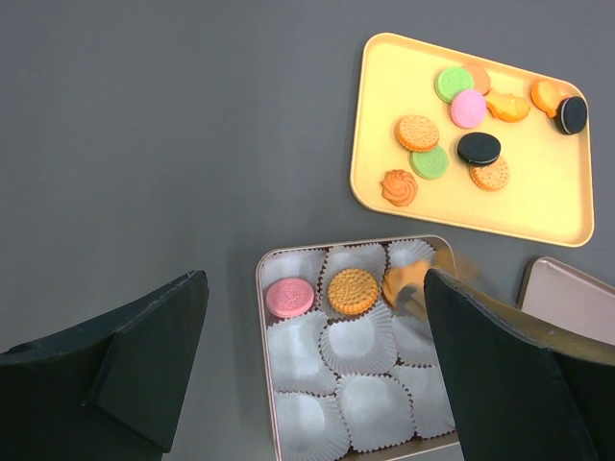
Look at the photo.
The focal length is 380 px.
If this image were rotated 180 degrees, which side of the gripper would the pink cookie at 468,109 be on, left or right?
left
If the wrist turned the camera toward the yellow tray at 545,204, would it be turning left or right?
right
